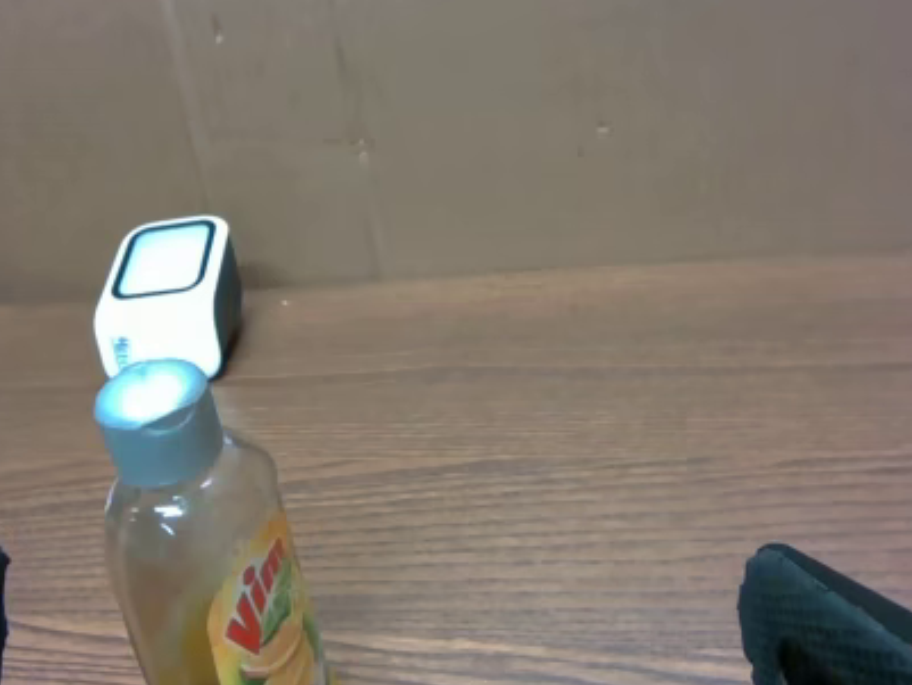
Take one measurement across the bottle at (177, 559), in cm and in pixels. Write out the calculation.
Actual span: about 5.1 cm
Edge pixels: (112, 579), (286, 527)
Span in the image = sqrt((286 - 112)^2 + (579 - 527)^2) = 182 px
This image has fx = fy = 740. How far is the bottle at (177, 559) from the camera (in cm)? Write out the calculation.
Distance = focal length * actual span / span in the image = 740 * 5.1 / 182 = 20.7 cm
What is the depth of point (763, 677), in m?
0.090
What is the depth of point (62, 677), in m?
0.320
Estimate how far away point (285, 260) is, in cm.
67.8
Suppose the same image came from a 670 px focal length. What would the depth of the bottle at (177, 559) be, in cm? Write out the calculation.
Distance = focal length * actual span / span in the image = 670 * 5.1 / 182 = 18.8 cm
